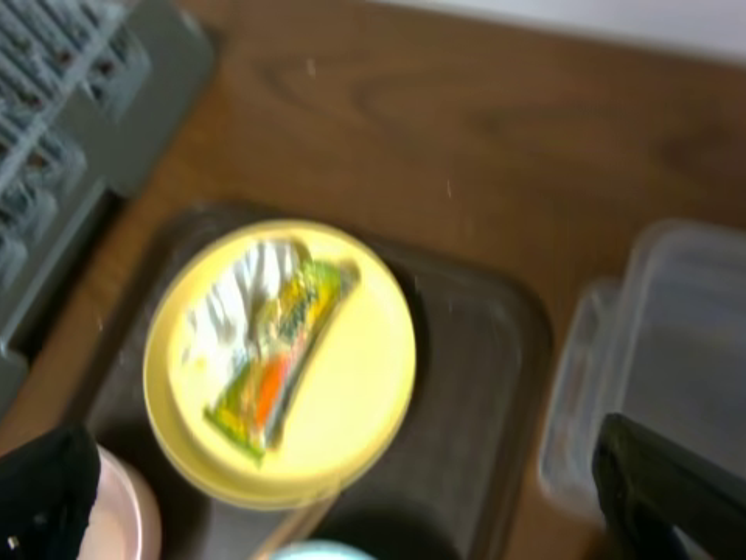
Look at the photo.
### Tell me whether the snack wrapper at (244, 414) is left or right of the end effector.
Confirmed: left.

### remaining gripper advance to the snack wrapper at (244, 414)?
The snack wrapper at (244, 414) is 0.196 m ahead.

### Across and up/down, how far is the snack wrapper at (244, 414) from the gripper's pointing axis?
The gripper should go 0.062 m left and 0.151 m down.

